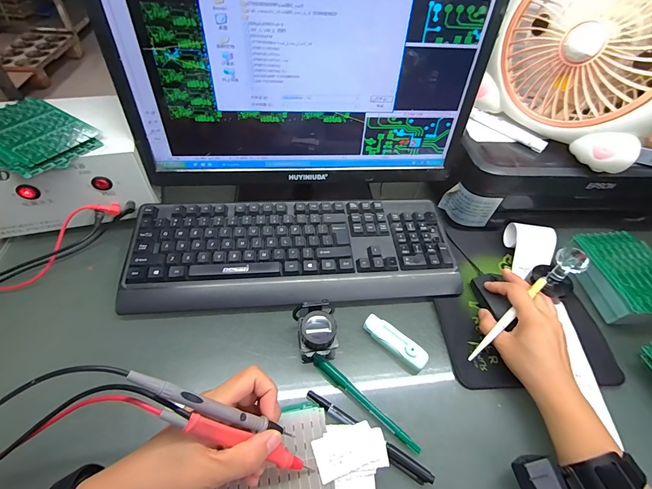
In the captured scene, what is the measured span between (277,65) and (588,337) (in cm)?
51.6

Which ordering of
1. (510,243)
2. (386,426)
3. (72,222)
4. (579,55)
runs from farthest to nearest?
(510,243) > (72,222) > (579,55) > (386,426)

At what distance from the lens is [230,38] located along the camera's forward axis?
0.347m

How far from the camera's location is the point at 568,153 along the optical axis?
459 millimetres

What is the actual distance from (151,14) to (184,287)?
0.295 meters

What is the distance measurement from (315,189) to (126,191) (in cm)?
28.4

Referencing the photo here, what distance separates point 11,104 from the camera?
0.419m

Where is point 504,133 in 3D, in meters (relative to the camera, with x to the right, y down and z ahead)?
(0.268, -0.167, 0.477)

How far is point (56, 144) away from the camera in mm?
384

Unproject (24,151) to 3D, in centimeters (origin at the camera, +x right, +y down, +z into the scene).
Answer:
(-34.6, -10.7, 36.4)

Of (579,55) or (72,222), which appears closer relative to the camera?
(579,55)

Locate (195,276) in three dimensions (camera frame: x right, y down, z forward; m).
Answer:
(-0.162, 0.040, 0.394)

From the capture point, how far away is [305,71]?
377 millimetres

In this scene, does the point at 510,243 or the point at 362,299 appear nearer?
the point at 362,299

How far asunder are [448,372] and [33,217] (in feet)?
1.855

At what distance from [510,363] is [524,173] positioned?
0.256 metres

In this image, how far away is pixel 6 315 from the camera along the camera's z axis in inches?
14.86

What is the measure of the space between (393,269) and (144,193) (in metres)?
0.362

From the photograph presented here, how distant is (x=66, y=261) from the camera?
419mm

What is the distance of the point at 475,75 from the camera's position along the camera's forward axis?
39.9 cm

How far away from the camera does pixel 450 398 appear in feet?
1.156

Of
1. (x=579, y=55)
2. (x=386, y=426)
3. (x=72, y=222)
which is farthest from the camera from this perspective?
(x=72, y=222)
